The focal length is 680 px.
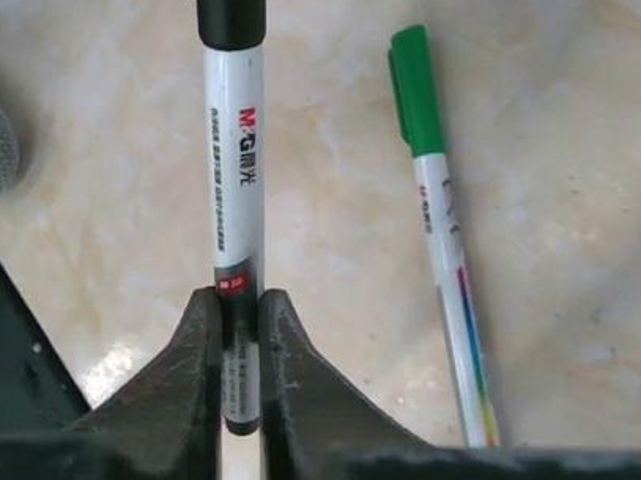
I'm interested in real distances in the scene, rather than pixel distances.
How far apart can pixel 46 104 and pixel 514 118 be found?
20.7cm

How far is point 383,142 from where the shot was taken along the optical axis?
23.3cm

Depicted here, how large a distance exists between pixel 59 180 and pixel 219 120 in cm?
21.3

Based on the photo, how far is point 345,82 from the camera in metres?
0.239

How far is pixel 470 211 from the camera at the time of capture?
0.220 m

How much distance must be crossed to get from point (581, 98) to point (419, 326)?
0.086 metres

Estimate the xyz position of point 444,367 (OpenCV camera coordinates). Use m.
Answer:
(0.039, 0.041, 0.225)

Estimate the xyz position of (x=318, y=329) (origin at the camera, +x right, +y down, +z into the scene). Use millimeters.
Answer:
(-1, 32, 243)

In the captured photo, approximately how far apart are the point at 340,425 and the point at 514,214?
0.499 ft

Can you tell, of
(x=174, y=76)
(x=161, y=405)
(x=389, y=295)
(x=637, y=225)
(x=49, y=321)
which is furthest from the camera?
(x=49, y=321)

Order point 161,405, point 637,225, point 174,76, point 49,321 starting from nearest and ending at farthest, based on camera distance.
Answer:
point 161,405 < point 637,225 < point 174,76 < point 49,321

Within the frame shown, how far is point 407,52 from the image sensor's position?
21.8cm

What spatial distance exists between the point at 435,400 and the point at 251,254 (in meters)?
0.121

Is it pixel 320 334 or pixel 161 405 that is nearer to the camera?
pixel 161 405

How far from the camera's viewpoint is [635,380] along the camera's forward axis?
0.201m

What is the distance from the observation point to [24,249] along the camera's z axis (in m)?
0.308

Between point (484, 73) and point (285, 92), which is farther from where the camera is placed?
point (285, 92)

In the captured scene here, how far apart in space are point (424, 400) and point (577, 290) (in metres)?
0.060

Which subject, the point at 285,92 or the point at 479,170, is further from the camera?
the point at 285,92

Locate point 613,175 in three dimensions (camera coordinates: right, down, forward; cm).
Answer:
(8.4, -1.9, 20.3)

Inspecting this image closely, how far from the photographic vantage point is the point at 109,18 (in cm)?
28.6

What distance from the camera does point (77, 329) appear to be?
0.293m

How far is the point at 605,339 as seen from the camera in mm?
204
